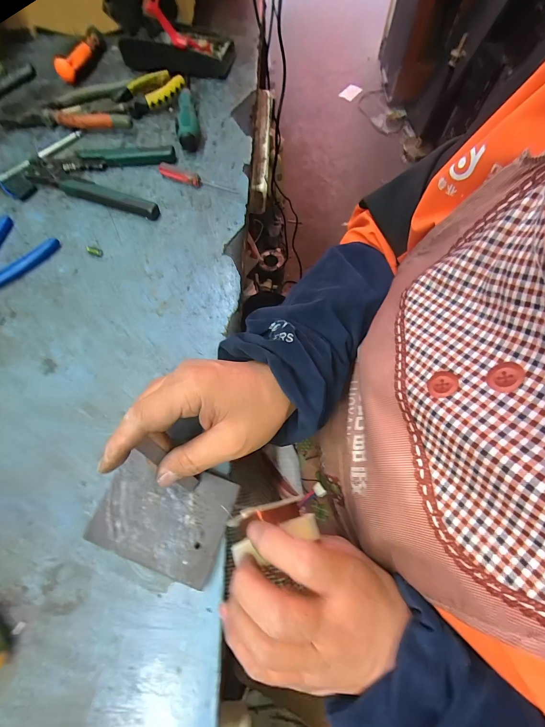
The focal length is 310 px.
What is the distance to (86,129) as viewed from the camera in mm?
430

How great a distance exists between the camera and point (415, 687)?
189 mm

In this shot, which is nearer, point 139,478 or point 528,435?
point 528,435

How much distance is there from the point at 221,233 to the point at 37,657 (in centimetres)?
41.9

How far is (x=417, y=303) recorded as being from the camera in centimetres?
21.5

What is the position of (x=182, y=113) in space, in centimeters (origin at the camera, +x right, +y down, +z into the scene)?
(-12.0, -33.5, 41.5)

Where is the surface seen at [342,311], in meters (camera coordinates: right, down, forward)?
(0.062, -0.046, 0.275)

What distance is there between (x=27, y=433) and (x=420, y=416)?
0.33 meters

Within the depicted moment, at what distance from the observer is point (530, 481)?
13.4 cm

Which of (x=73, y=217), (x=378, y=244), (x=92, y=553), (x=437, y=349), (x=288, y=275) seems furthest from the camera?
(x=288, y=275)

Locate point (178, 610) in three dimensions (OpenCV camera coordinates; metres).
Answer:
(-0.073, 0.193, 0.242)

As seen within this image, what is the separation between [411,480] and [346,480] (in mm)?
101

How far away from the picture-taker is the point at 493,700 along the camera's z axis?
0.18 meters

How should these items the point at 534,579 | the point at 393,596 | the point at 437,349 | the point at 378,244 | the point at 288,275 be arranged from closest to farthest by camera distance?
the point at 534,579, the point at 437,349, the point at 393,596, the point at 378,244, the point at 288,275

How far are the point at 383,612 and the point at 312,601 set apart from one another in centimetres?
6.1

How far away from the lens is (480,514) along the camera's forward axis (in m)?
0.16

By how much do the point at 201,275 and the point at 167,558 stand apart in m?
0.28

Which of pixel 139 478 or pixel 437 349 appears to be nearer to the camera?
pixel 437 349

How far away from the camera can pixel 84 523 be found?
0.26 metres

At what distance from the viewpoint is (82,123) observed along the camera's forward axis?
0.42 m

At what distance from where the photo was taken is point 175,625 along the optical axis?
0.24m

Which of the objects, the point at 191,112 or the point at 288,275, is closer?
the point at 191,112

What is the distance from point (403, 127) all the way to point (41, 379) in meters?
2.27
